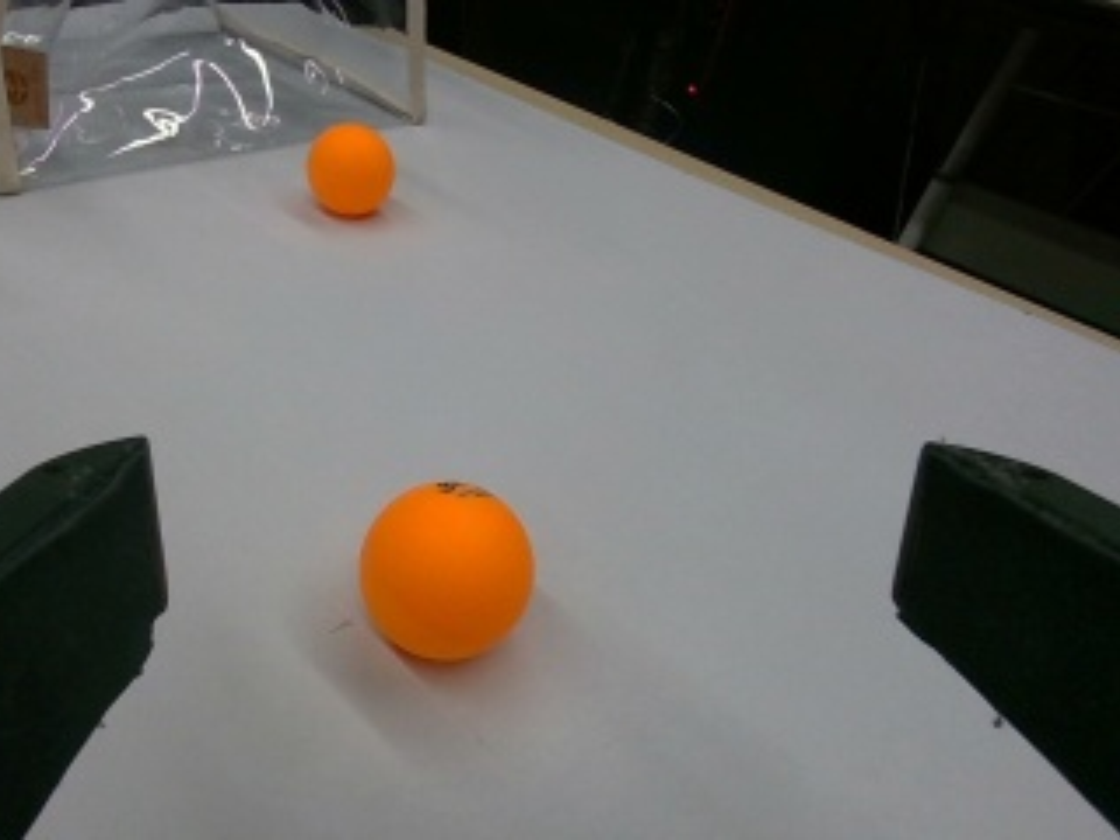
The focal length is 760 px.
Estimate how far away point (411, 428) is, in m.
0.244
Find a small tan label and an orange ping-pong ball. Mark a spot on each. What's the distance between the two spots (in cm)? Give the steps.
Small tan label: at (26, 61), depth ≈ 31.5 cm
Orange ping-pong ball: at (446, 551), depth ≈ 15.8 cm
Gap in the image plane ≈ 25.1 cm
Depth gap = 31.5 - 15.8 = 15.7 cm
Straight-line distance = sqrt(gap in the image plane^2 + depth gap^2) = sqrt(25.1^2 + 15.7^2) = 29.6 cm
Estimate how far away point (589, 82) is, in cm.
168.9
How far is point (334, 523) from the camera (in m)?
0.207
